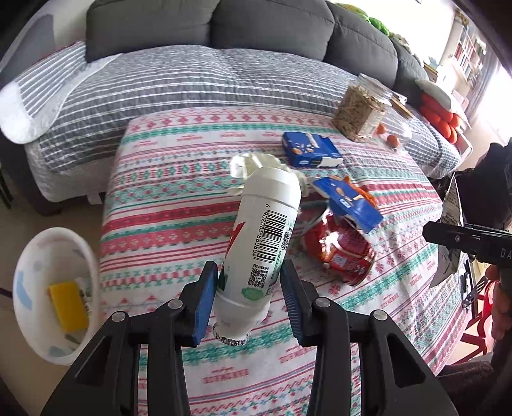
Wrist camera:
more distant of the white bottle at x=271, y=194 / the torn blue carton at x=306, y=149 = torn blue carton
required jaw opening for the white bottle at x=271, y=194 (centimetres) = 3
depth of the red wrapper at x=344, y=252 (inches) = 7
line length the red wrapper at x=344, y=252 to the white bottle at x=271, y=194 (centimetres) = 13
